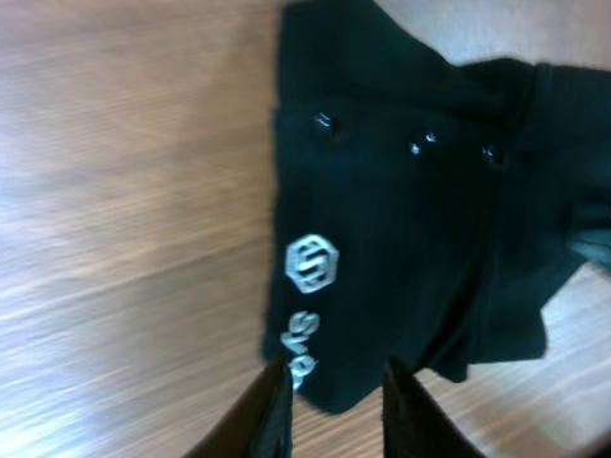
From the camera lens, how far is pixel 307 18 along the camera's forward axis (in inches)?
8.18

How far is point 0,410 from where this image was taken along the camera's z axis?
0.210 metres

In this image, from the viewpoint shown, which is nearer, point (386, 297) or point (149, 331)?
point (149, 331)

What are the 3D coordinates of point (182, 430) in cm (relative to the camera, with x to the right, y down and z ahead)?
(-7.1, 11.7, 24.5)

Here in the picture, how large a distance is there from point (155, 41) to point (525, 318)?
0.297 meters

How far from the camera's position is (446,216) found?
0.253 metres

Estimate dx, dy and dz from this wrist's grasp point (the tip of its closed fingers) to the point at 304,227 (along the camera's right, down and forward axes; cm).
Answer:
(-0.7, -3.5, 13.7)

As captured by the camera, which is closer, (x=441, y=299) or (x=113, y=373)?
(x=113, y=373)

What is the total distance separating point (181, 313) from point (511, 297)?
21.8cm

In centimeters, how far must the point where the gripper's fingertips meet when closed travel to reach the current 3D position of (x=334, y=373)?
17.4

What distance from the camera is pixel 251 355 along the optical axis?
248mm

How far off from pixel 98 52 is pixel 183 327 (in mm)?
139

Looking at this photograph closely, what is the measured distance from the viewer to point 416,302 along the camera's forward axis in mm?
255

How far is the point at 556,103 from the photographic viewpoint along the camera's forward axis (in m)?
0.252

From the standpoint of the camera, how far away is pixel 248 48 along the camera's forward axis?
0.674ft

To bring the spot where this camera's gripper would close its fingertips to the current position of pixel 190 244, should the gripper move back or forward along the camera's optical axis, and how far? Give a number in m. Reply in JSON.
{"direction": "forward", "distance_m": 0.125}

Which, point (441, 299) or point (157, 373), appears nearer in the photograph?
point (157, 373)

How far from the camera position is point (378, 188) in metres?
0.238

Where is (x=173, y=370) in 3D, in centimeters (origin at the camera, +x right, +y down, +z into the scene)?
(-7.2, 7.9, 23.4)

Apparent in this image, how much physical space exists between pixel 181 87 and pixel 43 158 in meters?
0.067

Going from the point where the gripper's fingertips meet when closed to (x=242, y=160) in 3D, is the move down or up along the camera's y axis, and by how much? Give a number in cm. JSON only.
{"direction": "up", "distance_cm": 6.9}

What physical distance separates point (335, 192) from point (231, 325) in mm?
96

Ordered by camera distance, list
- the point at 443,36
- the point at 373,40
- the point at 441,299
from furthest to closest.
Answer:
1. the point at 441,299
2. the point at 443,36
3. the point at 373,40

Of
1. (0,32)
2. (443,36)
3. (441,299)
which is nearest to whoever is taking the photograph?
(0,32)

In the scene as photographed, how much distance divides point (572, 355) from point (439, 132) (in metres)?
0.270

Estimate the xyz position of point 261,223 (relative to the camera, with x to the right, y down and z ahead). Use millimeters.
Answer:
(-23, -3, 230)

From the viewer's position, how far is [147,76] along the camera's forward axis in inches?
7.67
